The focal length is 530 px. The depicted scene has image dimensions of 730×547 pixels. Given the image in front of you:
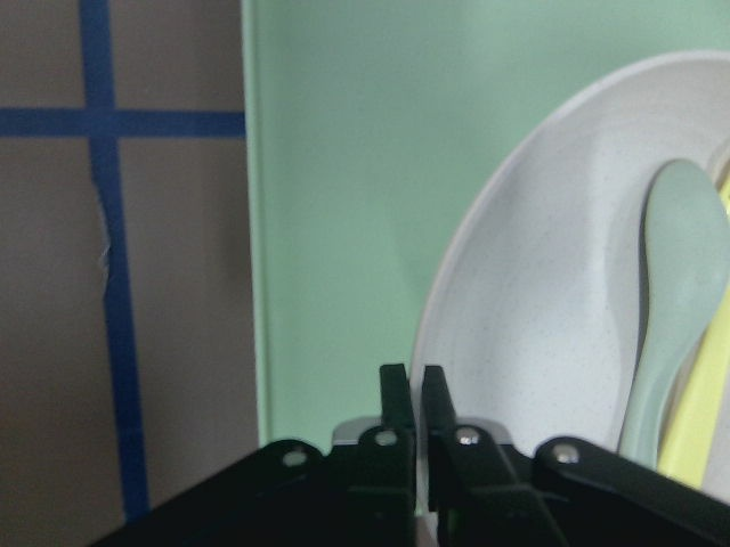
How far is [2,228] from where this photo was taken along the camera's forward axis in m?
0.18

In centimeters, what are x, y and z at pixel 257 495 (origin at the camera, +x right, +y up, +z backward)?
(-2.1, -4.0, -9.6)

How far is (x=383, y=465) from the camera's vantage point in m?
0.10

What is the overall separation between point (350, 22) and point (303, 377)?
148mm

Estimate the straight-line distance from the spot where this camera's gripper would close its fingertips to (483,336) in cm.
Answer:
2.9

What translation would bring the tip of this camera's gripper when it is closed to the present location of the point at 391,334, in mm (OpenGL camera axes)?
(-4, 10, -81)

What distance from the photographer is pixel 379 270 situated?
0.23 m

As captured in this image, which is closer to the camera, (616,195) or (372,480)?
(372,480)

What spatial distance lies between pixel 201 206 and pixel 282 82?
0.06 meters

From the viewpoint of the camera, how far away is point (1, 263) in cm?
18.6

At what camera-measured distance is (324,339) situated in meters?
0.23

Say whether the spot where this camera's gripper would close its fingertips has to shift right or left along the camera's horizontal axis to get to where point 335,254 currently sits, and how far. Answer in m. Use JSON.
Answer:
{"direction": "left", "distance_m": 0.028}

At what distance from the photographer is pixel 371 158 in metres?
0.22

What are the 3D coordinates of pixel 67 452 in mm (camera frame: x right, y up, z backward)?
(-118, -70, -204)

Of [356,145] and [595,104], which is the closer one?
[595,104]

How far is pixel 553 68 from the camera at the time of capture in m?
0.24

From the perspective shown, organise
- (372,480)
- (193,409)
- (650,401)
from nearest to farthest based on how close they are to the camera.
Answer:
1. (372,480)
2. (650,401)
3. (193,409)

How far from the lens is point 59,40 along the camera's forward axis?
18.1 cm

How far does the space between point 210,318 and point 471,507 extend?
0.493 ft

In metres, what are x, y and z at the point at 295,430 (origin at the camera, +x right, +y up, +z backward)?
(-0.034, -0.069, -0.233)

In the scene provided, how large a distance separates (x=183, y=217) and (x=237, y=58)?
0.06 meters

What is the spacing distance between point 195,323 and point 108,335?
0.103 feet

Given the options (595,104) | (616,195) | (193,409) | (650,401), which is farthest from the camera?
(193,409)

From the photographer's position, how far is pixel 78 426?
0.20 m

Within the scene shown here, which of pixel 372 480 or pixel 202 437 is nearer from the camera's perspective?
pixel 372 480

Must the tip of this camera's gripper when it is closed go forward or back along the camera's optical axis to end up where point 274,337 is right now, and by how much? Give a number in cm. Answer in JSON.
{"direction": "forward", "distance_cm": 6.3}

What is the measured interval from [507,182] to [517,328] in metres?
0.05
